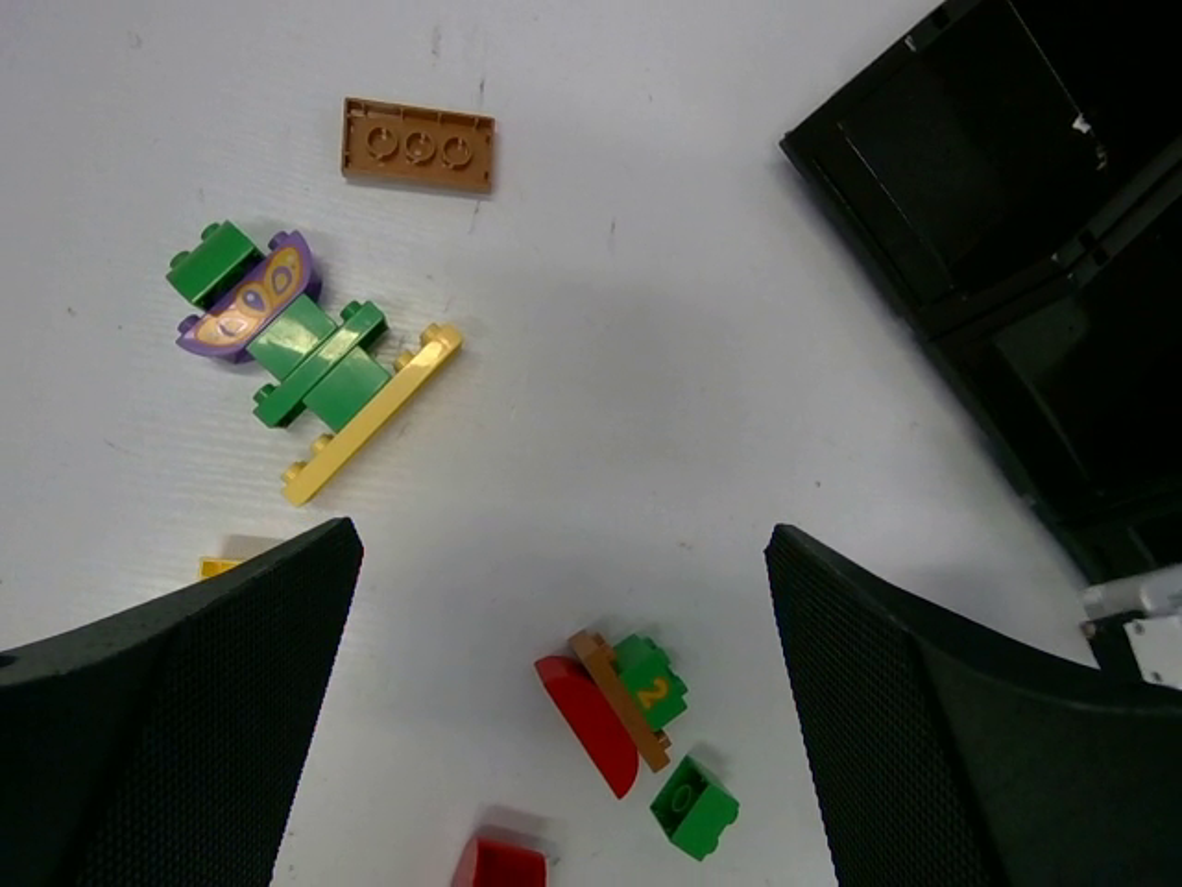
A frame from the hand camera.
Question: Let me check the distance from the long yellow plate seen at (440,340) to the small green brick seen at (691,808). (Unit: centimeters)
Answer: roughly 23.4 centimetres

Question: Does the small green brick seen at (691,808) fit in 9 centimetres of space side to side?
Answer: yep

Question: How far does the camera sit from the small green brick seen at (691,808), in centimeters?
Answer: roughly 32.4 centimetres

